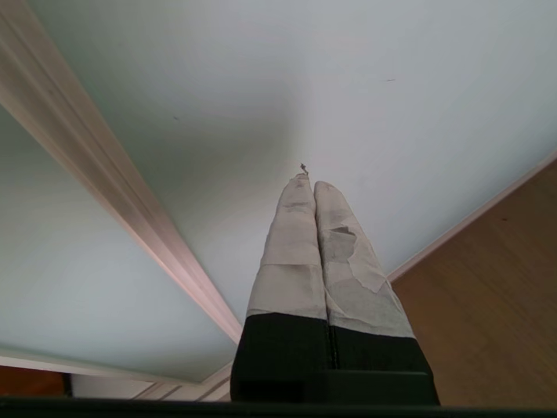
What's the depth of point (x=496, y=242) in this frame? [cm] -> 97.6 cm
What's the depth of point (x=522, y=333) in this frame? [cm] -> 87.8 cm
What's the depth of point (x=432, y=330) in this frame? [cm] -> 86.3 cm
What's the depth of point (x=444, y=271) in this frame? [cm] -> 93.5 cm
What's the depth of point (x=461, y=240) in this frame? [cm] -> 97.3 cm
What's the depth of point (x=532, y=244) in this frame? [cm] -> 97.7 cm
What's the distance to point (x=539, y=224) from the camera position? [cm] -> 100.1 cm
